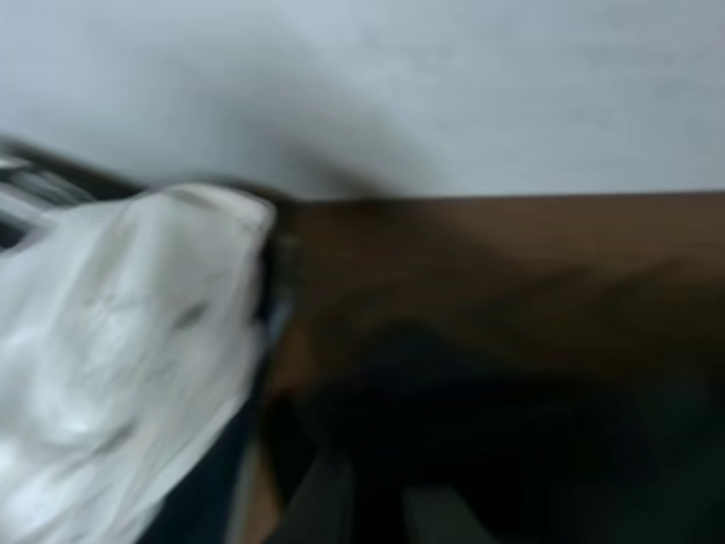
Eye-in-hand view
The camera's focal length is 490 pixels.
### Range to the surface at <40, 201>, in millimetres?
Looks like 222 millimetres.

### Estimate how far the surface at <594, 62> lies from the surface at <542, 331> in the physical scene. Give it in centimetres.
roughly 17.7 centimetres

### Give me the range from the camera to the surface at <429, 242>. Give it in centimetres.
I'd say 37.2 centimetres.

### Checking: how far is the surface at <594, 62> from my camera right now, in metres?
Estimated at 0.281 metres.

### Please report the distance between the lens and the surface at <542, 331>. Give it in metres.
0.344 metres from the camera.

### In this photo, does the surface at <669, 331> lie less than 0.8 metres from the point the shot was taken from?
Yes

